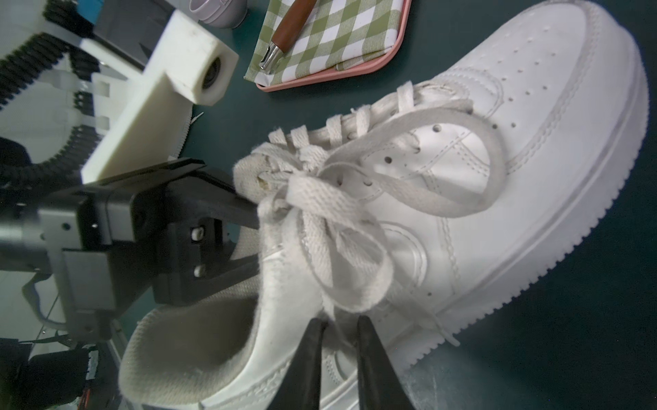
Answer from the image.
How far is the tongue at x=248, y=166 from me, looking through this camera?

Looks like 11.7 centimetres.

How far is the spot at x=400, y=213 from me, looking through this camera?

Looks like 10.6 centimetres.

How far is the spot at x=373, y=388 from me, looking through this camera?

Looks like 6.5 centimetres.

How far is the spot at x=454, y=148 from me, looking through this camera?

Looks like 10.6 centimetres.

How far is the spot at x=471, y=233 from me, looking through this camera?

Looks like 10.1 centimetres.

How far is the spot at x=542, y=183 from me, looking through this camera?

Looks like 9.6 centimetres.

